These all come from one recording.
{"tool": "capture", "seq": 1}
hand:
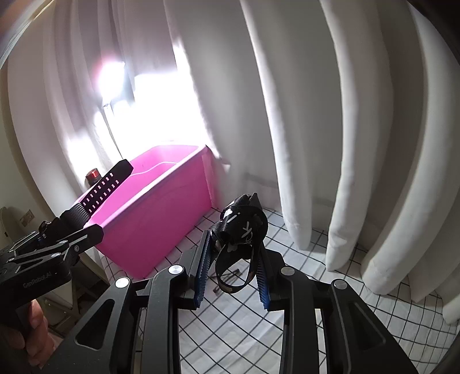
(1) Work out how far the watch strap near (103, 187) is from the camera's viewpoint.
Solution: About 164 millimeters.
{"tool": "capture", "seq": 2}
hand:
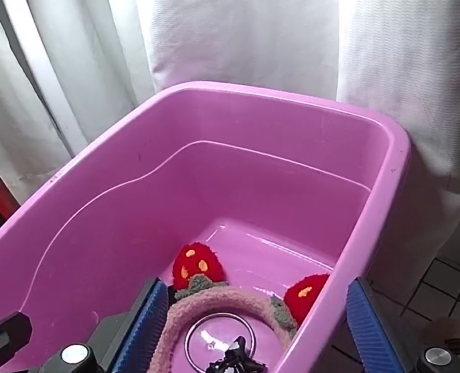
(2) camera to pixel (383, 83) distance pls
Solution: About 228 millimeters.
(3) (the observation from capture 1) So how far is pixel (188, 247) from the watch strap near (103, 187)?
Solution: About 287 millimeters.
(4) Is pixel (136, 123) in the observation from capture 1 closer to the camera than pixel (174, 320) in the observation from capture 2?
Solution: No.
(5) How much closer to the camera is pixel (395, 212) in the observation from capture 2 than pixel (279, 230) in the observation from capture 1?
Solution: 123 millimeters.
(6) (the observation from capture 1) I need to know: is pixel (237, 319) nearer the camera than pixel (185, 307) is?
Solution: No.
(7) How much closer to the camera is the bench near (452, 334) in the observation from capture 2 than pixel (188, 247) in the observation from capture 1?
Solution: 169 millimeters.
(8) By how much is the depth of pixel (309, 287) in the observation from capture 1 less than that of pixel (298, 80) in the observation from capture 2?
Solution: 298 millimeters.
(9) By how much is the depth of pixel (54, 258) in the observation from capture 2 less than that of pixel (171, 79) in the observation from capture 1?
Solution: 127 millimeters.
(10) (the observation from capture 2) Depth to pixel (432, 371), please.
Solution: About 63 millimeters.
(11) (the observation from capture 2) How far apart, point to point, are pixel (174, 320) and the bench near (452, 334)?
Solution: About 269 millimeters.
